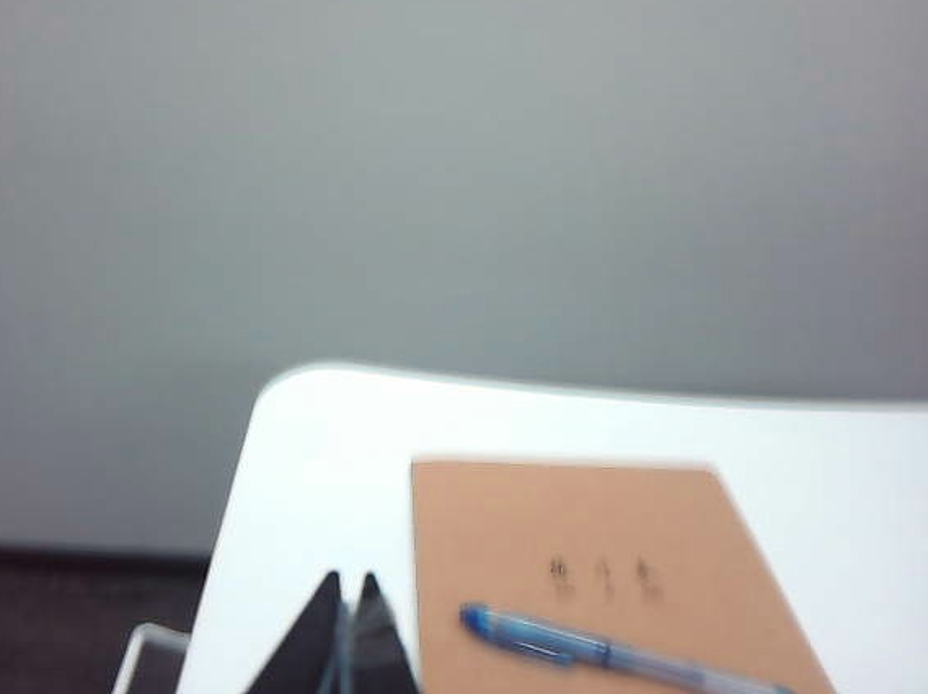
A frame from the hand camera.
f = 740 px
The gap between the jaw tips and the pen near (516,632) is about 267 mm.
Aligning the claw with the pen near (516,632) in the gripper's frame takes 51 mm right and 211 mm down.
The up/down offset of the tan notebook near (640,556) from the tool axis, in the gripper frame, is 218 mm down.
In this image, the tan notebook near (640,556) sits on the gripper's right.
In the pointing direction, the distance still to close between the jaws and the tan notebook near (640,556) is 207 mm.
